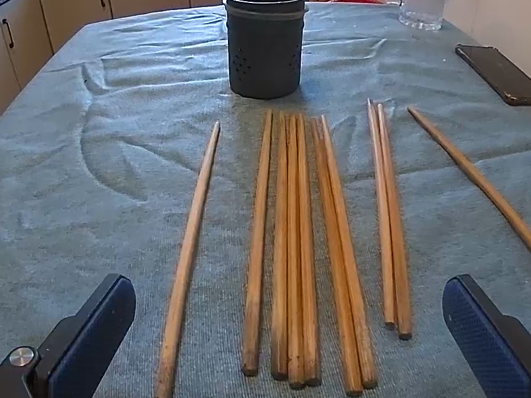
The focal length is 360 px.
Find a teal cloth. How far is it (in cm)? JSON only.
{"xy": [78, 187], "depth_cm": 25.4}
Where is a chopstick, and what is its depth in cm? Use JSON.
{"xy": [521, 227], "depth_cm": 22.1}
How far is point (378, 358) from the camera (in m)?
0.16
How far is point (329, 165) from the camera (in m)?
0.27
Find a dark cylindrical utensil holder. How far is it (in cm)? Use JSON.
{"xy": [264, 14], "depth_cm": 29.6}
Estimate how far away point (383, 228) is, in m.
0.23
